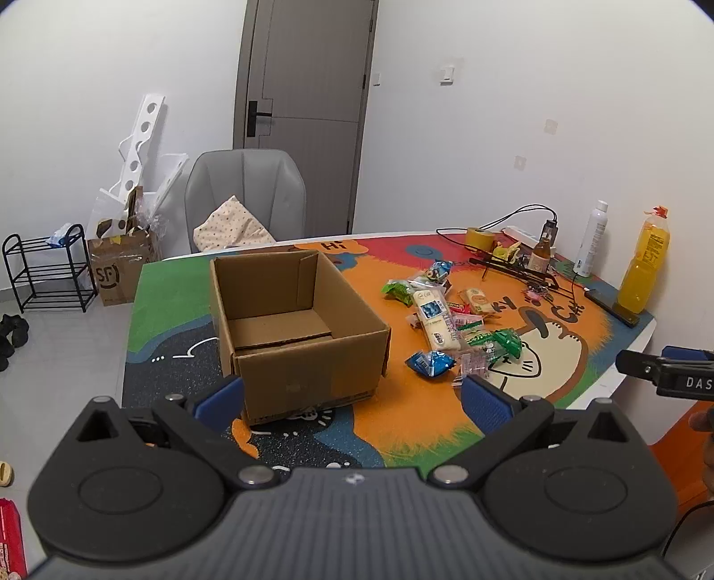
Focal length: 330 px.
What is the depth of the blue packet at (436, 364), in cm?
41.9
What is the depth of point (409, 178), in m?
1.767
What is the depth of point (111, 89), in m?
1.273
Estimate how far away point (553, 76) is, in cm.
84.2
